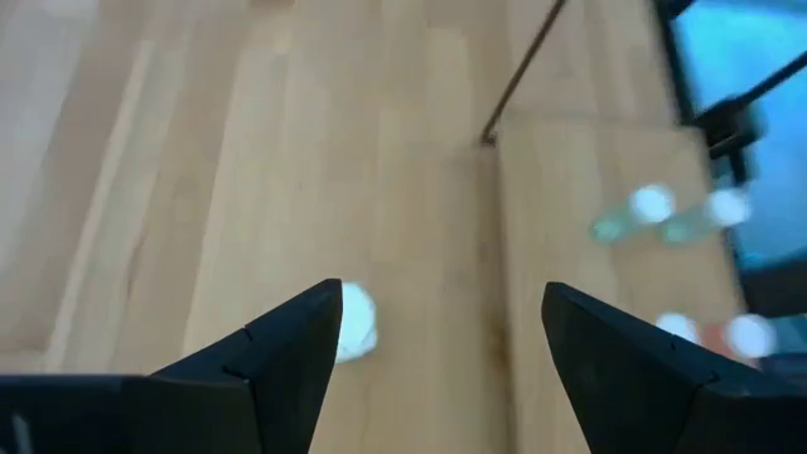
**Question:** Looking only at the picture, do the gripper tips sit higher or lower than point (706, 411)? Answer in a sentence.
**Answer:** In the picture, the gripper tips appear higher than point (706, 411).

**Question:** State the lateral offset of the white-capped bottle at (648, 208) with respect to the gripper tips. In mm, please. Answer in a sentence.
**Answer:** Centering the tool tip on the white-capped bottle at (648, 208) calls for a sideways translation of 155 mm to the right.

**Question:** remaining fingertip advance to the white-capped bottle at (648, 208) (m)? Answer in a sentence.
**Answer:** The forward distance from the fingertips along the gripper's pointing direction to the white-capped bottle at (648, 208) is 0.171 m.

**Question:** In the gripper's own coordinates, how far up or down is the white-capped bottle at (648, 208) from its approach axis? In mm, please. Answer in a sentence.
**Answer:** In the tool frame, the vertical correction needed to align with the white-capped bottle at (648, 208) is 25 mm down.

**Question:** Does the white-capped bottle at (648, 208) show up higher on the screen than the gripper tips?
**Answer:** Yes.

